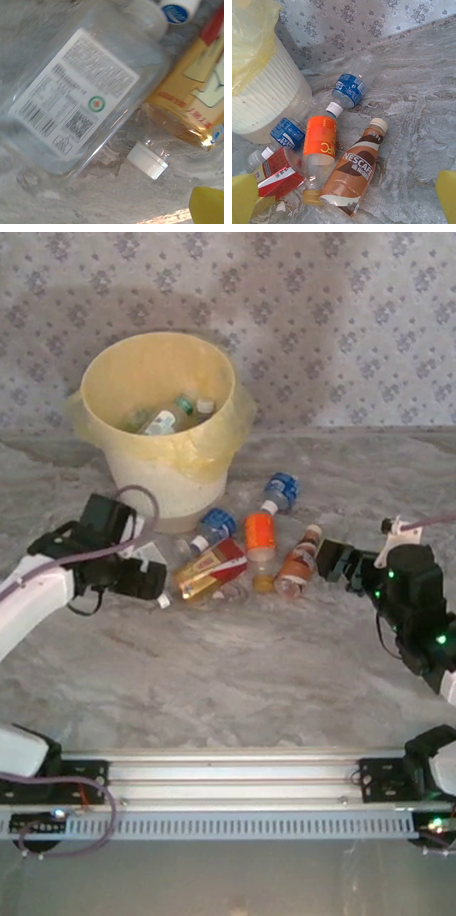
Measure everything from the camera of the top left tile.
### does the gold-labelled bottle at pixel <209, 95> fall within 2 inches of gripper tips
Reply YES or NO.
NO.

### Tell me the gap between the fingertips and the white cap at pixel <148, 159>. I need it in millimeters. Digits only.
78

